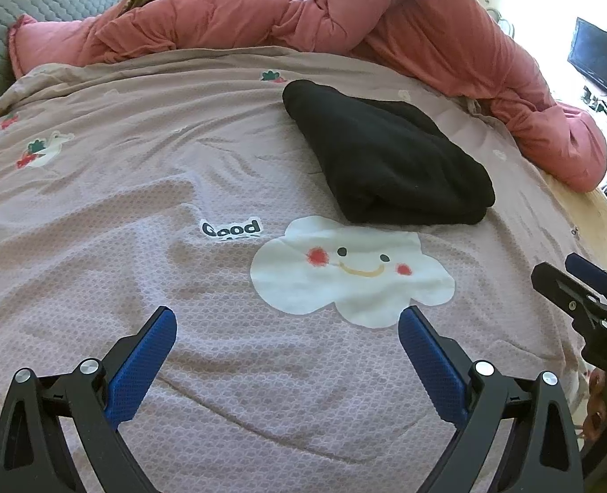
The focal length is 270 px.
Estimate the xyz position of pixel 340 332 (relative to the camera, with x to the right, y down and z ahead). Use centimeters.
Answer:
(2.3, 5.3, 16.2)

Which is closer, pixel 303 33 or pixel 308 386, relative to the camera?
pixel 308 386

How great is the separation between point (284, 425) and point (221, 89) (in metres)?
0.455

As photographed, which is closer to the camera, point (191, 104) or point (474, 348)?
point (474, 348)

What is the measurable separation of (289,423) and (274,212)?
0.159 meters

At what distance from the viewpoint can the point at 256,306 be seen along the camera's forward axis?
0.538 feet

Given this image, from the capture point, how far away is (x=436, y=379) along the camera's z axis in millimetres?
76

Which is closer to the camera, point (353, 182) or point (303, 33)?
point (353, 182)

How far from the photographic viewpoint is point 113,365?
6.3 cm

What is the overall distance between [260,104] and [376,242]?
0.944 feet

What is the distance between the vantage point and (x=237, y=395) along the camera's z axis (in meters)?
0.126

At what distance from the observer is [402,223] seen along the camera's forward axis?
0.768 feet

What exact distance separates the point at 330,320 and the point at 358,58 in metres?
0.686

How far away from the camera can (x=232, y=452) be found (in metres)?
0.105

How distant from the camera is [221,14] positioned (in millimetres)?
411

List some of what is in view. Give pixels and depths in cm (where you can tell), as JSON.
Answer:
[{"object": "pink sheet", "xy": [108, 200], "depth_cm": 18.3}, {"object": "red duvet", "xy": [398, 10]}, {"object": "black garment", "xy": [383, 160], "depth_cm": 21.0}]

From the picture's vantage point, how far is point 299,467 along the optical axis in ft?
0.342

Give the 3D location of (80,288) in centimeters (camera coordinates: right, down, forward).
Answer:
(-15.2, 3.1, 14.1)
